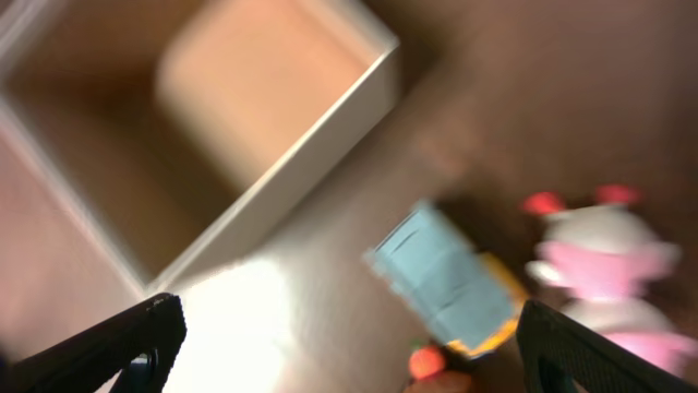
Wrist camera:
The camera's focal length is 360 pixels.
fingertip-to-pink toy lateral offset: Right 15.1 cm.
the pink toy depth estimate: 20.5 cm.
